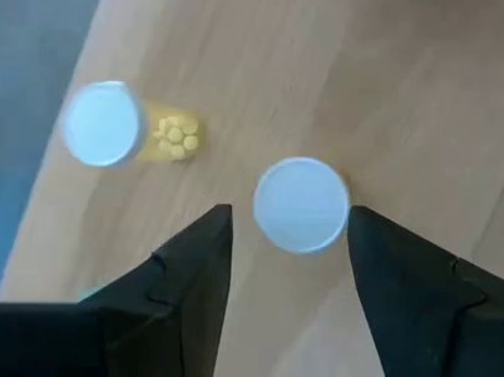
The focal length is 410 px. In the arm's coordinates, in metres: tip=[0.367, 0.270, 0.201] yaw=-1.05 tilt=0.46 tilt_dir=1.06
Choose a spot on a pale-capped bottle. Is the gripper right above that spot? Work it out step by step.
Pale-capped bottle: pixel (302, 204)
Going straight down, the gripper lands at: (300, 224)
Gap right in the image ≈ 0.001 m
Gap up in the image ≈ 0.005 m
Image right, in the arm's axes = (cos(yaw), sin(yaw)) = (cos(-1.05), sin(-1.05)) = (0.498, -0.867)
Image up, in the arm's axes = (-sin(yaw), cos(yaw)) = (0.867, 0.498)
Move = gap right × image right + gap up × image up = 0.001 × (0.498, -0.867) + 0.005 × (0.867, 0.498) = (0.005, 0.002) m
Goal = tip + move = (0.367, 0.270) + (0.005, 0.002) = (0.372, 0.272) m
Length of the move = √(0.005² + 0.002²) = 0.005 m
Lined up (within 0.02 m)? 0.005 < 0.02, so yes
